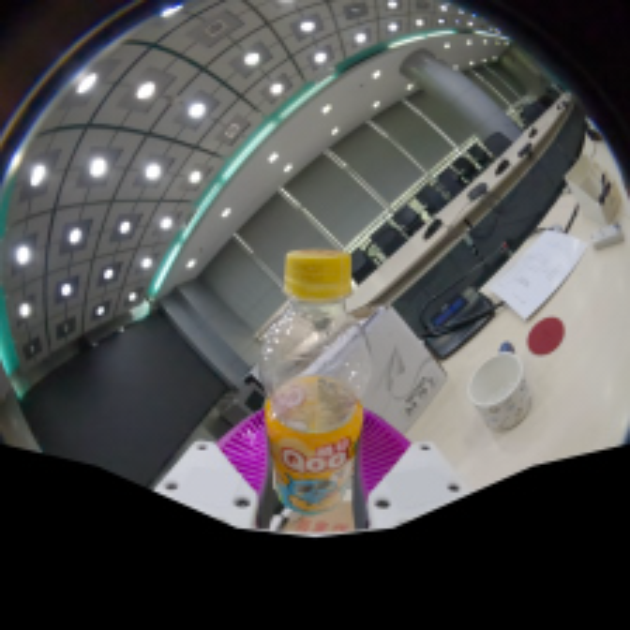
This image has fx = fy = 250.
depth to point (234, 336) (m):
4.8
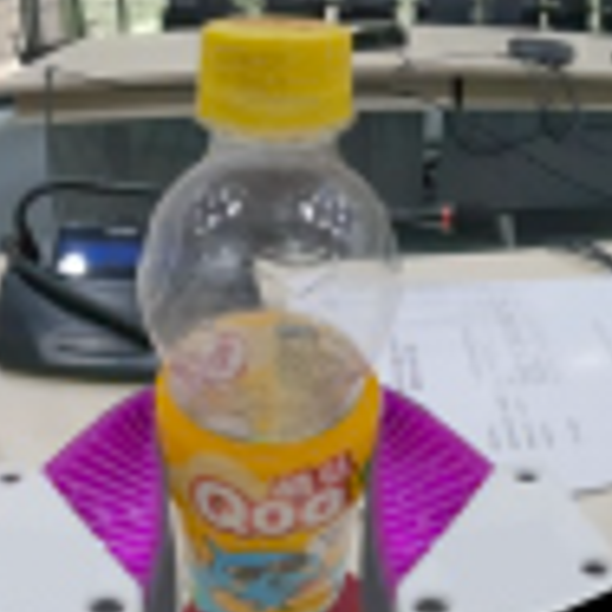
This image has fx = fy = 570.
depth to point (393, 42) (m):
1.5
